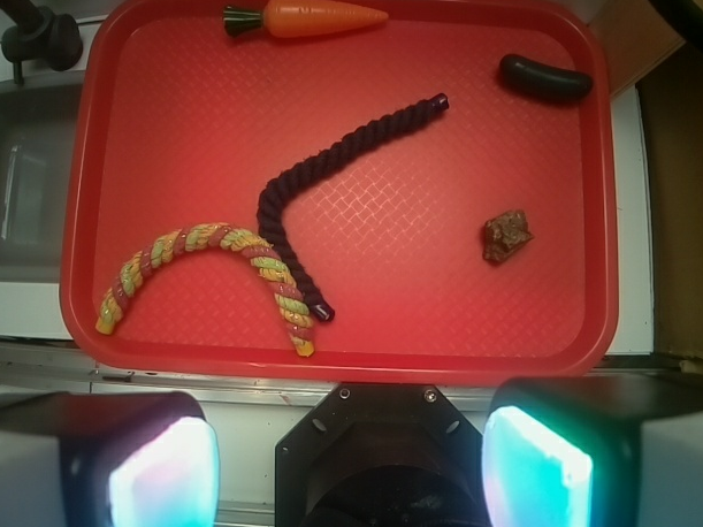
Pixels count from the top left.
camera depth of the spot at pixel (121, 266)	10.6 in
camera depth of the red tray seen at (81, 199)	10.3 in
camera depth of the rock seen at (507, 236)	10.5 in
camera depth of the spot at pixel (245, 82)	11.4 in
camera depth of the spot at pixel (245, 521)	10.1 in
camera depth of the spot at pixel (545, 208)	11.4 in
